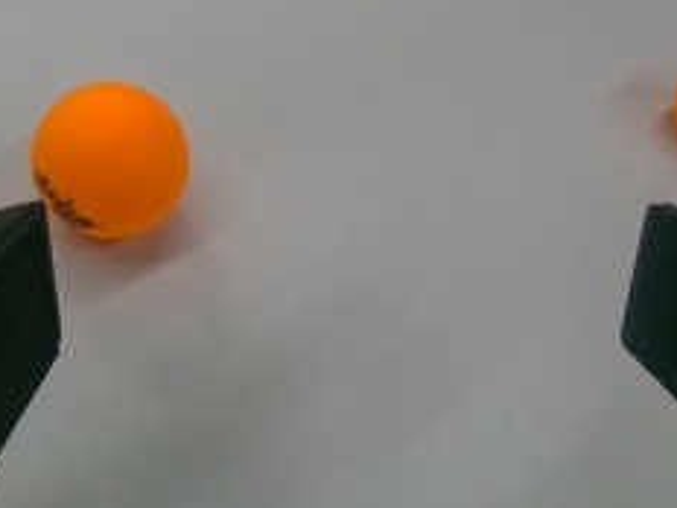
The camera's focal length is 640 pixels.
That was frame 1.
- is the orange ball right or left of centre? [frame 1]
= left
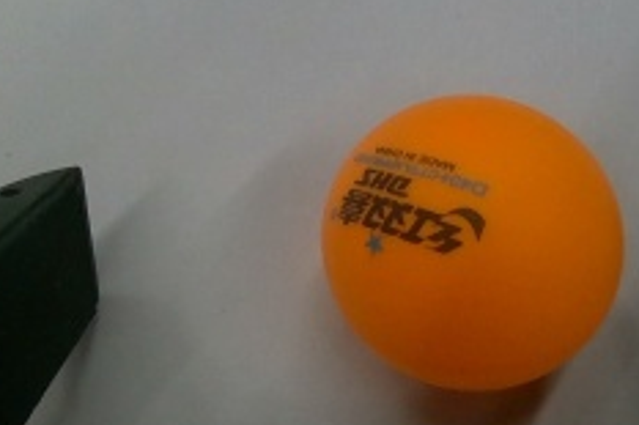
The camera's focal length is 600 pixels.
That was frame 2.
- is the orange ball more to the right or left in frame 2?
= right
